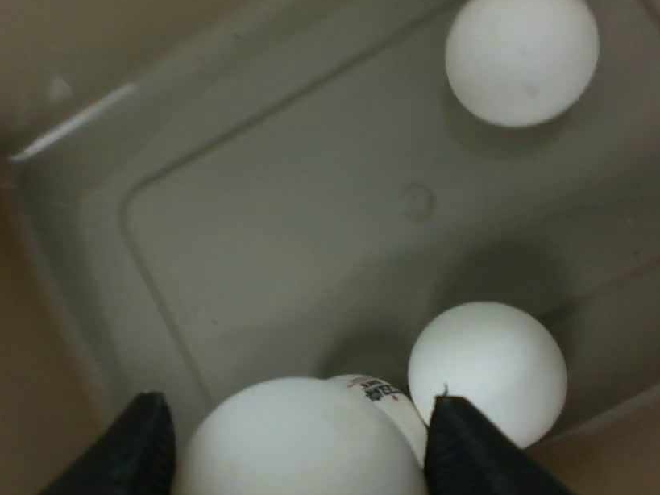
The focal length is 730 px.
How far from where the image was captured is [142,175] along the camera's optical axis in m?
0.252

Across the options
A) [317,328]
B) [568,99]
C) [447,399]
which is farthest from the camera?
[317,328]

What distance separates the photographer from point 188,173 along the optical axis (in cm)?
24.9

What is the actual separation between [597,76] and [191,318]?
0.150m

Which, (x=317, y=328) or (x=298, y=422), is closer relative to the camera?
(x=298, y=422)

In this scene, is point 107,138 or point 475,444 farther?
point 107,138

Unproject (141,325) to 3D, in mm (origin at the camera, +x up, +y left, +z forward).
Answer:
(-27, 64, 244)

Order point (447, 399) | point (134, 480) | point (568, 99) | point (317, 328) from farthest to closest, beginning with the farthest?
point (317, 328) > point (568, 99) > point (447, 399) > point (134, 480)

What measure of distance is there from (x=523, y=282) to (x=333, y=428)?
13.9 cm

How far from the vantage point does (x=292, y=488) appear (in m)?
0.097

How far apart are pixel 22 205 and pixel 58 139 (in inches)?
1.04

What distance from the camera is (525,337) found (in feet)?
0.639

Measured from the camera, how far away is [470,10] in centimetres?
21.4

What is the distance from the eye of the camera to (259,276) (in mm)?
241

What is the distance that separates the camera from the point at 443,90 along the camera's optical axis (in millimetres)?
240

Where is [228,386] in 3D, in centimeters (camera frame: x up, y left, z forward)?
(-4.6, 3.4, 23.8)

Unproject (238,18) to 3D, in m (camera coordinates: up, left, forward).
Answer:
(0.077, 0.031, 0.246)

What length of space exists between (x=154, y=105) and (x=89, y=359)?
0.091 meters

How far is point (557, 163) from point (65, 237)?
0.542 ft

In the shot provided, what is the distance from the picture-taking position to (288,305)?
9.37 inches

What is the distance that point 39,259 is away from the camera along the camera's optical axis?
0.246m

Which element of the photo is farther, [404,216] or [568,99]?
[404,216]

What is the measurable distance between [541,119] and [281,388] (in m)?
0.140
